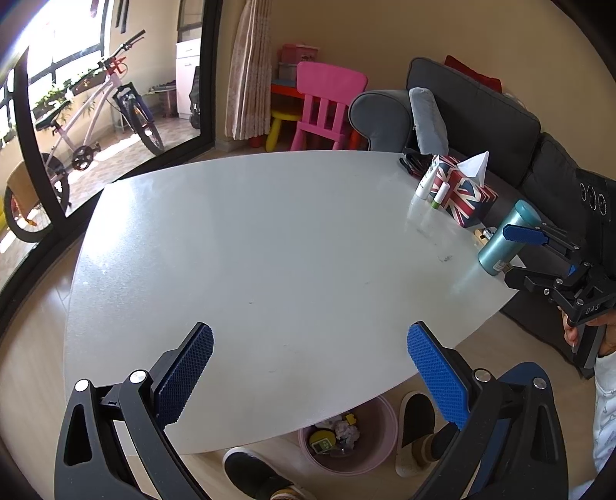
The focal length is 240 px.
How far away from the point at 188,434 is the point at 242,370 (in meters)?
0.098

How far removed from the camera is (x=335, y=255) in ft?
1.144

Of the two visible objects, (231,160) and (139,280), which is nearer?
(139,280)

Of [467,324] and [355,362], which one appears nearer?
[355,362]

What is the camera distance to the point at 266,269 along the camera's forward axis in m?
0.315

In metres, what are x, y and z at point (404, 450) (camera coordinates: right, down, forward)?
(0.266, 0.545, 0.477)

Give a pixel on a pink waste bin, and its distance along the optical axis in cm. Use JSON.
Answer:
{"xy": [385, 427], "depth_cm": 42.7}

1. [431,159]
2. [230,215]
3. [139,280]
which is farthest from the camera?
[431,159]

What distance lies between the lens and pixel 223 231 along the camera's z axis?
347 millimetres

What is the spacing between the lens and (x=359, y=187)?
1.589 feet

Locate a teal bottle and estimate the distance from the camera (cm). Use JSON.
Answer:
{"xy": [500, 250], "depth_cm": 34.7}

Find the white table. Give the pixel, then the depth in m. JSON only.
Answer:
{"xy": [250, 250], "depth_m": 0.331}

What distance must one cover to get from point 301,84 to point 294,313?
1213mm

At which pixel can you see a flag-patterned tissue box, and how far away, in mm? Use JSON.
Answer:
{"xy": [462, 192], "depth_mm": 441}

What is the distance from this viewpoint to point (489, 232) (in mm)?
431

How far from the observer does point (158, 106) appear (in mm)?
1728

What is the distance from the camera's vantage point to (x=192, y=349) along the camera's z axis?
0.087 metres

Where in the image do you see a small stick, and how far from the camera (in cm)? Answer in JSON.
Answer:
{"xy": [439, 196], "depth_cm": 46.8}

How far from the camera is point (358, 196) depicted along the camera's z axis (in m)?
0.461

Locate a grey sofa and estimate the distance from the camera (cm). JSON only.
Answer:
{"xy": [481, 107], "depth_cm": 76.0}

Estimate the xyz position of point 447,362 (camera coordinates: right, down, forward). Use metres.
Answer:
(0.052, 0.039, 0.073)

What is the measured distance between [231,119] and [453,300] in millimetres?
1454

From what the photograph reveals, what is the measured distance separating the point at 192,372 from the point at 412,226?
1.451ft
